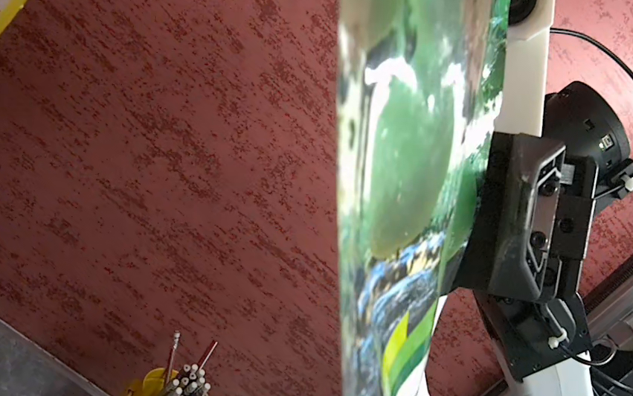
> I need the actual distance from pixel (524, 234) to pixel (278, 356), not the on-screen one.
568 mm
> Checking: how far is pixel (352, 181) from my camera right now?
71 mm
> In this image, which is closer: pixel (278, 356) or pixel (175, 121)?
pixel (175, 121)
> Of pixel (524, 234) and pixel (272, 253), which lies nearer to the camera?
pixel (524, 234)
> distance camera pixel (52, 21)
594 mm
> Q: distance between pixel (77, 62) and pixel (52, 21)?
45 mm
